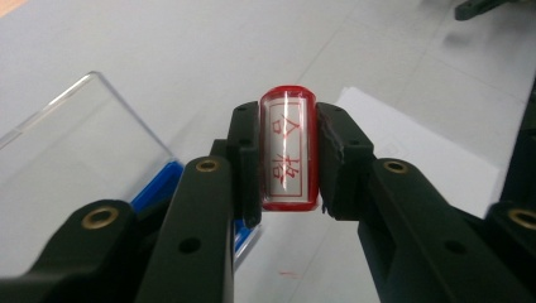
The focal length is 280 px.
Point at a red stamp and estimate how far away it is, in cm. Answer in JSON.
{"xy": [288, 152], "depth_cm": 10.3}
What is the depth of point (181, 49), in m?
0.277
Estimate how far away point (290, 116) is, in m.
0.104
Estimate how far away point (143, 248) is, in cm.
6.7
